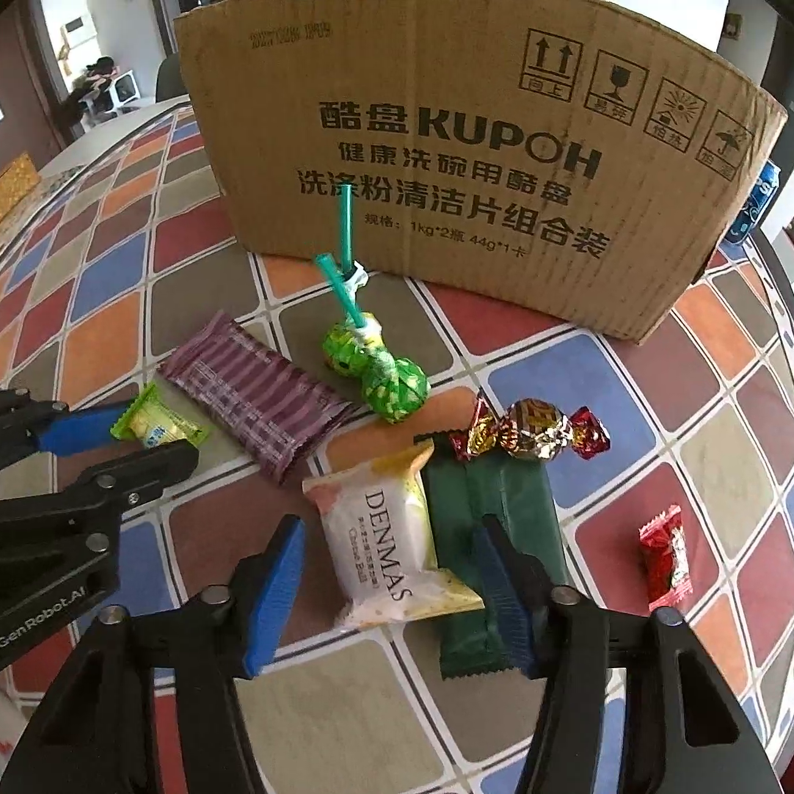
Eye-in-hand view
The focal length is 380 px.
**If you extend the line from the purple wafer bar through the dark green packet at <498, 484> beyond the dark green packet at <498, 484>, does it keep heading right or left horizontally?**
Right.

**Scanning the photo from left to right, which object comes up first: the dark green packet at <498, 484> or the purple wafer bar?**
The purple wafer bar.

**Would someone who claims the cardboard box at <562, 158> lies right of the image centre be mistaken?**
No.

